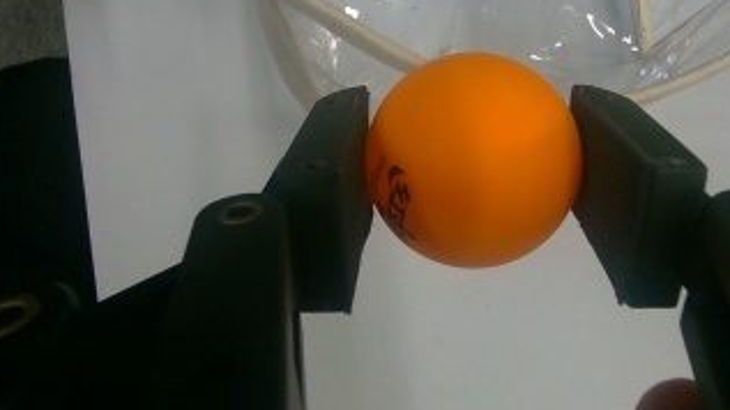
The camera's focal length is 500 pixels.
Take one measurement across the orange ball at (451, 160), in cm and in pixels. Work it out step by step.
Actual size ≈ 4.0 cm
Opposite edges: (367, 160), (581, 160)
Apparent size = 581 − 367 = 214 px
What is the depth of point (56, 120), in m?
0.453
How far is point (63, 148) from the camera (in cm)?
44.4
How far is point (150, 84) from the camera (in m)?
0.336
